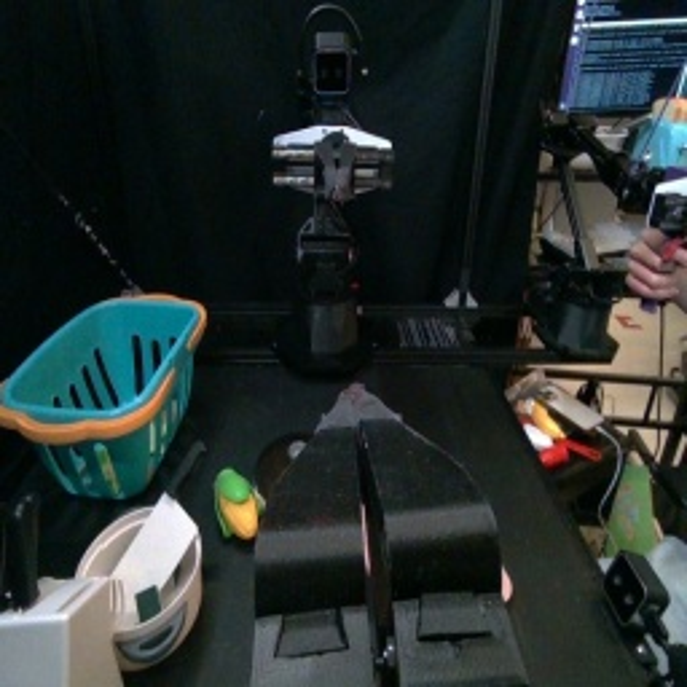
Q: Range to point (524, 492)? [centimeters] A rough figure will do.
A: approximately 57 centimeters
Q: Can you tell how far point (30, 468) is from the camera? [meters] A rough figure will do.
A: approximately 0.56 meters
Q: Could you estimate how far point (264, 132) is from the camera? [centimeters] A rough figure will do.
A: approximately 85 centimeters
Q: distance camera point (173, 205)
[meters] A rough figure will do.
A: approximately 0.88 meters
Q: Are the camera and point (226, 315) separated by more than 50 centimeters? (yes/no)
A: yes
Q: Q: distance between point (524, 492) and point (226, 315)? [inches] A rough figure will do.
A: approximately 24 inches
